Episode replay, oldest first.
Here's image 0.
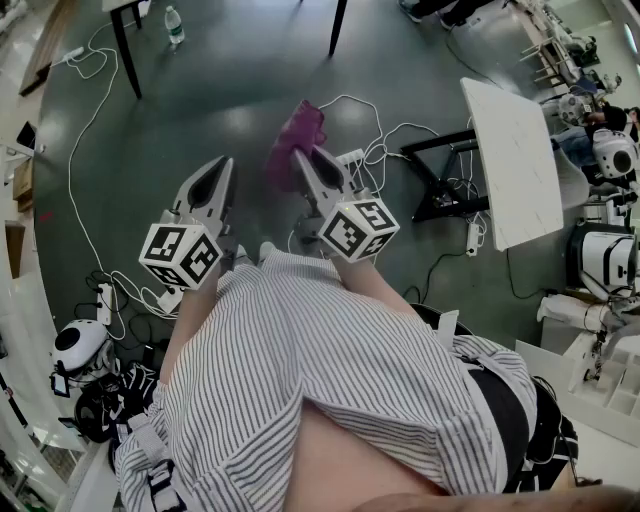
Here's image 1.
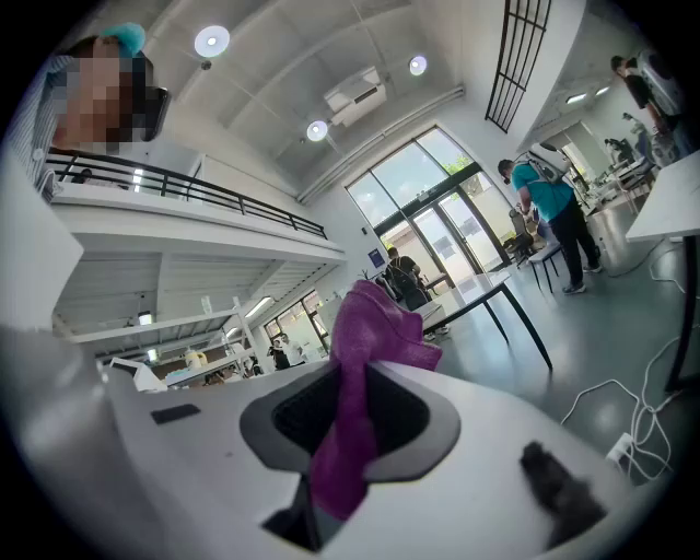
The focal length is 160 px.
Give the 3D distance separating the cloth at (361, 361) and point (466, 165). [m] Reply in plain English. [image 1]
Straight-line distance, the cloth at (361, 361) to point (466, 165): 5.77 meters.

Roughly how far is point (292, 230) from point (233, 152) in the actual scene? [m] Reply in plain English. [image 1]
distance from point (292, 230) to point (233, 152) is roughly 2.80 meters

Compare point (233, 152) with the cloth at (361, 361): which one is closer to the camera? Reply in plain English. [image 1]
For point (233, 152) versus the cloth at (361, 361), closer to the camera is the cloth at (361, 361).

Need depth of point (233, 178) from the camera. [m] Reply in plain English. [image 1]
The distance between the lens and point (233, 178) is 2.94 meters.

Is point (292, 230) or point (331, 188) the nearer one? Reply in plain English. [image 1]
Between point (292, 230) and point (331, 188), the one closer to the camera is point (292, 230).

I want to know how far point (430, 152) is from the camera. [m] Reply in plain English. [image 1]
From the lens, point (430, 152) is about 3.98 meters away.

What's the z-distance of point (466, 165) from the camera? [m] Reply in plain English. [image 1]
The estimated depth of point (466, 165) from the camera is 3.57 meters.

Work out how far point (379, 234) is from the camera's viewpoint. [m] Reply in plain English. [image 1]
The estimated depth of point (379, 234) from the camera is 4.71 meters.

